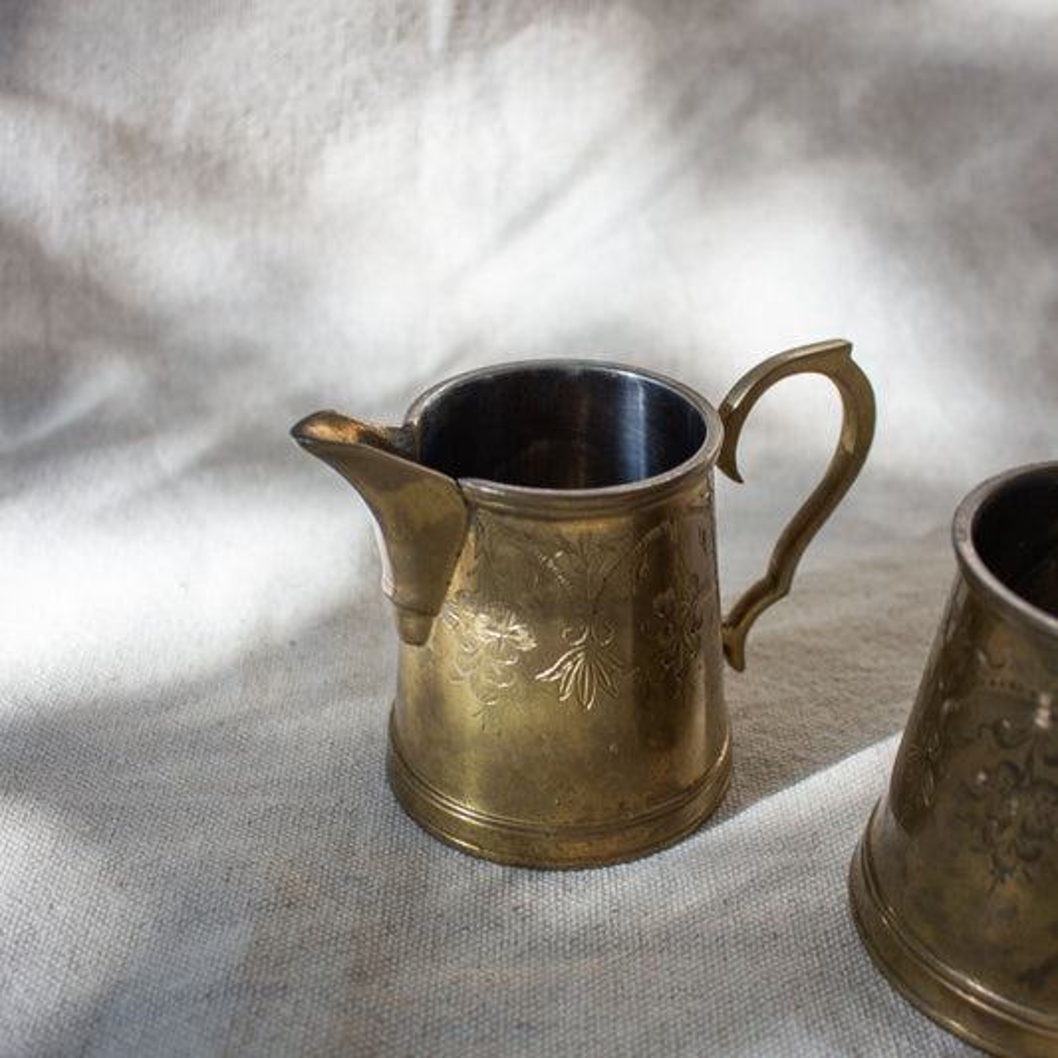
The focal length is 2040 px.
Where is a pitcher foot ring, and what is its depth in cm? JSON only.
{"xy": [566, 834], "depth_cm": 40.4}
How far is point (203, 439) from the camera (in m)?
0.567
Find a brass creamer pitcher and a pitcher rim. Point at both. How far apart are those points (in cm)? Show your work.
Brass creamer pitcher: at (570, 596), depth ≈ 38.2 cm
Pitcher rim: at (596, 493), depth ≈ 37.3 cm
Offset across the image ≈ 2.0 cm
Depth offset = 38.2 − 37.3 = 0.9 cm
Total distance = √(offset across the image² + depth offset²) = √(2.0² + 0.9²) = 2.2 cm
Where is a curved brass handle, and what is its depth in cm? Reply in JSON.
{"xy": [828, 485], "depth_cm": 42.6}
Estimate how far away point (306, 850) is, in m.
0.417
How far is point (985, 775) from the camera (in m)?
0.354
